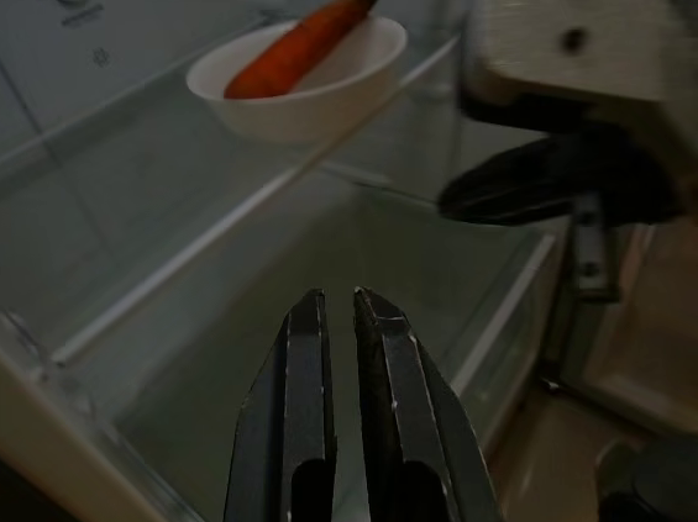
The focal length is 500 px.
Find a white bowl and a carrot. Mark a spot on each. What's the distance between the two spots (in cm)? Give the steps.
White bowl: at (372, 48), depth ≈ 36.1 cm
Carrot: at (293, 56), depth ≈ 33.4 cm
Gap in the image plane ≈ 5.9 cm
Depth gap = 36.1 - 33.4 = 2.7 cm
Distance = √(gap in the image plane² + depth gap²) = √(5.9² + 2.7²) = 6.5 cm
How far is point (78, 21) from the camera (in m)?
0.436
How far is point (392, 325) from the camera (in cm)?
8.6
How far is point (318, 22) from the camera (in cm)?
34.4
